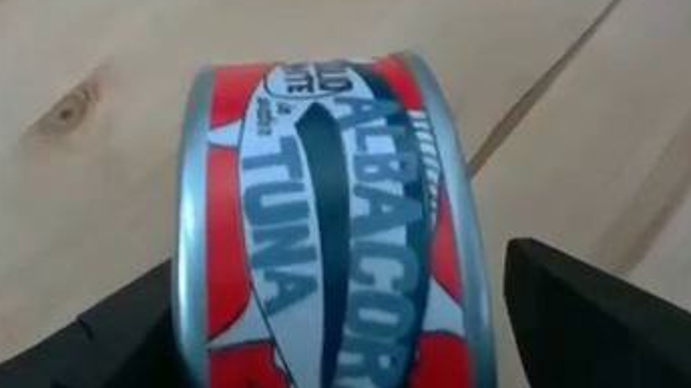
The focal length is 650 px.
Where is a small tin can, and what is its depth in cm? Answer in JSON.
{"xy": [332, 294], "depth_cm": 7.0}
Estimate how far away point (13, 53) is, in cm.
16.1
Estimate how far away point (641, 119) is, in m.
0.168
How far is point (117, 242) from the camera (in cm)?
15.1
